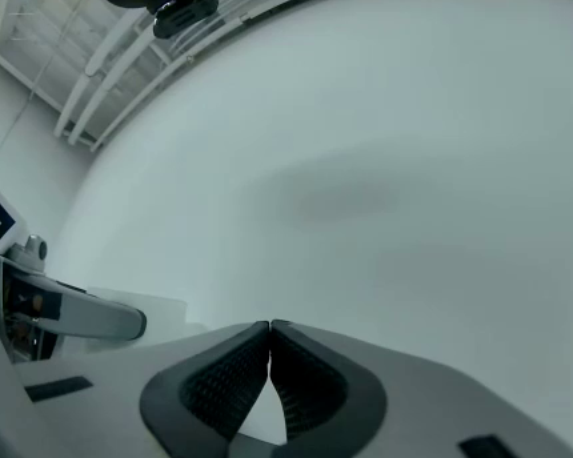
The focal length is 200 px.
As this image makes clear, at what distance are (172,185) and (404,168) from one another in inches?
15.37

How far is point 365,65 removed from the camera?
26.0cm

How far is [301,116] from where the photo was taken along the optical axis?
0.27m

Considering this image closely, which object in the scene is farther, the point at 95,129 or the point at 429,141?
the point at 95,129

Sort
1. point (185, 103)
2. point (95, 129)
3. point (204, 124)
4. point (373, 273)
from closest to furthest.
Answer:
point (373, 273) → point (204, 124) → point (185, 103) → point (95, 129)

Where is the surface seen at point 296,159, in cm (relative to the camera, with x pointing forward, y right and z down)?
(24.3, 1.3, -8.7)

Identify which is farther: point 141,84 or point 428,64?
point 141,84

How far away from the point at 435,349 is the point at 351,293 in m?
0.08

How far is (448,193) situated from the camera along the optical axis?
15.3 centimetres

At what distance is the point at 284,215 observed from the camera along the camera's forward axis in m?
0.22

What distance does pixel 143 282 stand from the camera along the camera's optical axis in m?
0.29

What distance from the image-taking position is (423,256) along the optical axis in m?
0.15

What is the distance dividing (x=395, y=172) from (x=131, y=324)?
263 millimetres

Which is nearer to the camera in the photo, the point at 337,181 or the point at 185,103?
the point at 337,181

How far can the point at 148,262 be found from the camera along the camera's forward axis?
0.30m

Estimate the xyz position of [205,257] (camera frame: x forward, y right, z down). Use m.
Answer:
(0.246, -0.103, 0.038)

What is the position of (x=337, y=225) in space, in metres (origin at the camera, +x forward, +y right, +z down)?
(0.189, 0.049, -0.003)

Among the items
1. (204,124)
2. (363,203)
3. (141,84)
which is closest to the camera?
(363,203)

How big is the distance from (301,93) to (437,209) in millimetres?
275

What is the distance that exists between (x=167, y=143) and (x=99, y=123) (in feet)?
5.62

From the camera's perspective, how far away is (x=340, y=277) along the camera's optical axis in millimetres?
170

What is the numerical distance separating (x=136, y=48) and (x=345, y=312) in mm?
1565

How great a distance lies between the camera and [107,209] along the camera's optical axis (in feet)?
1.75
